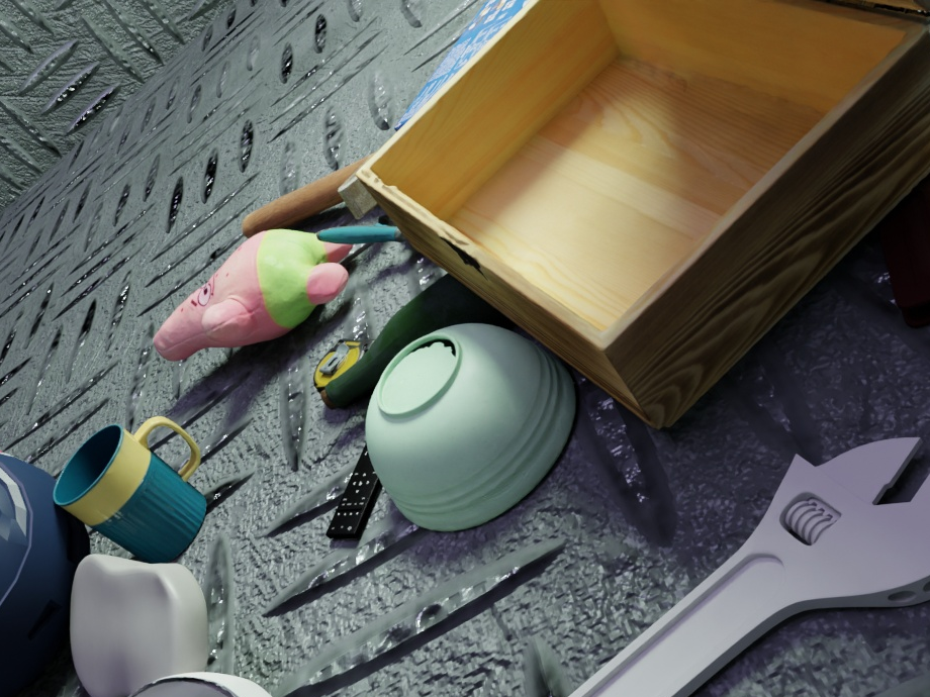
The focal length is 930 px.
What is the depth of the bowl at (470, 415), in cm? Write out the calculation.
Edges: (365, 424), (573, 424)
Real size ≈ 13.8 cm
Size in pixels = 573 − 365 = 208 px
Depth = focal length × real size ÷ size in pixels = 930 × 13.8 ÷ 208 = 61.7 cm
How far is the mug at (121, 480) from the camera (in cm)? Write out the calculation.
Edges: (79, 447), (200, 529)
Real size ≈ 12.7 cm
Size in pixels = √((200 − 79)² + (529 − 447)²) = 146 px
Depth = focal length × real size ÷ size in pixels = 930 × 12.7 ÷ 146 = 80.9 cm
